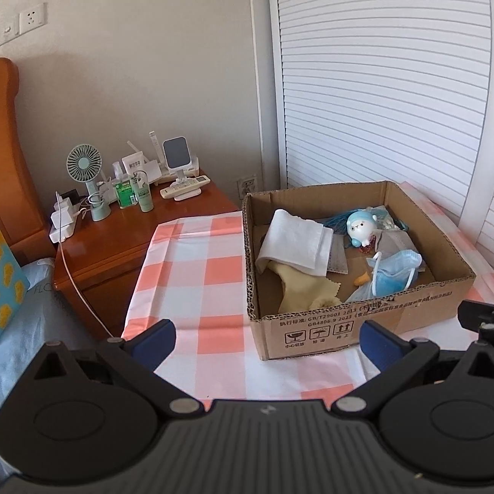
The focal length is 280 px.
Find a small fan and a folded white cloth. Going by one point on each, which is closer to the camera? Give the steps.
Small fan: at (85, 163), depth ≈ 59.8 cm
Folded white cloth: at (297, 239), depth ≈ 37.0 cm
Comparison: 37.0 < 59.8
Answer: folded white cloth
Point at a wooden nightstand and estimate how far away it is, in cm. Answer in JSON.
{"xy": [119, 243], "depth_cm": 58.3}
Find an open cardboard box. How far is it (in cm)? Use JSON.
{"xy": [350, 326], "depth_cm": 26.7}
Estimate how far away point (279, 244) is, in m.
0.356
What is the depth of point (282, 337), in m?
0.261
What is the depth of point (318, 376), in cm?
27.6
